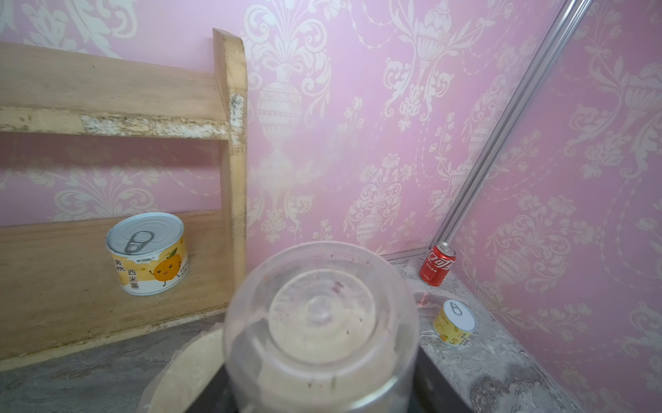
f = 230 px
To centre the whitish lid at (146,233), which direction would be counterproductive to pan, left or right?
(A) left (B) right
B
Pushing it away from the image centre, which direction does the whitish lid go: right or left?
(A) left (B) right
A
